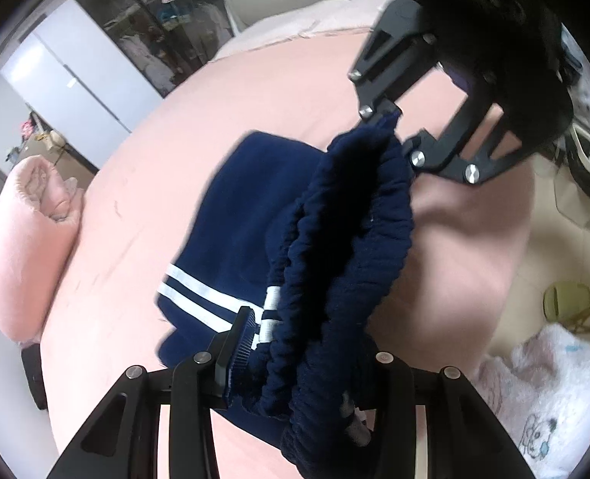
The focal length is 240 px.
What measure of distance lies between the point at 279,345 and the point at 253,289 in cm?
9.4

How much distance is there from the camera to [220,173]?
251 millimetres

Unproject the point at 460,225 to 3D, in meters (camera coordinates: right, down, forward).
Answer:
(0.133, -0.013, 0.156)

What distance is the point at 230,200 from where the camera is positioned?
0.231 metres

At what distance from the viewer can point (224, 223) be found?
0.732ft

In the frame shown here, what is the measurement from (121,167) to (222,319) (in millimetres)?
748

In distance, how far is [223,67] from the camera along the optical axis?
72.1cm

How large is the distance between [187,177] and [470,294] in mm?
392

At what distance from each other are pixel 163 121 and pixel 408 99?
74.7 centimetres

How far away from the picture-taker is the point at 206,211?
0.786 ft

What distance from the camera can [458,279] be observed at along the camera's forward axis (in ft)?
0.456

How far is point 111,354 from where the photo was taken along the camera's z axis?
236 millimetres

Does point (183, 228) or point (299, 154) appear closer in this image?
point (299, 154)

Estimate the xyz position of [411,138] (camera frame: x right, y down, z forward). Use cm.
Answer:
(6.7, -5.9, 11.6)

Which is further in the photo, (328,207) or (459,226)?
(459,226)

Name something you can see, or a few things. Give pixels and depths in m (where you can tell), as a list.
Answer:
- bed (257, 96): 0.405 m
- white wardrobe (69, 92)

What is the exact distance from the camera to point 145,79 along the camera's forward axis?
122.1cm

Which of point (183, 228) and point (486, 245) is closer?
point (486, 245)
